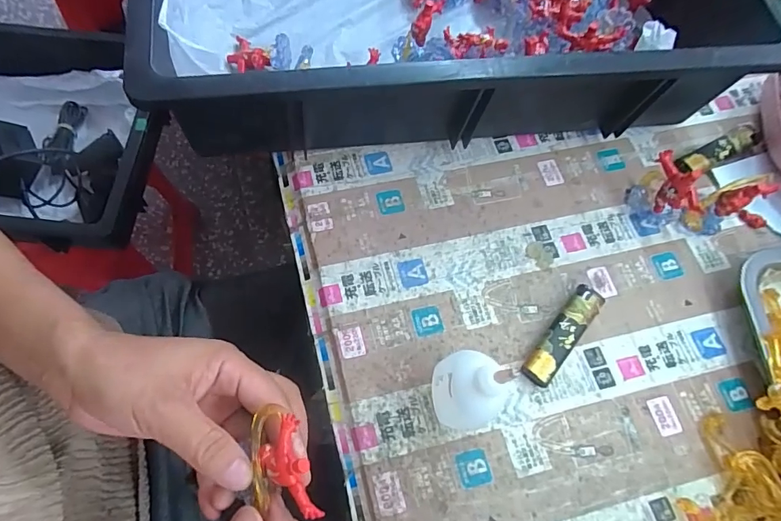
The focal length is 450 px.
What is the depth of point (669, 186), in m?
0.327
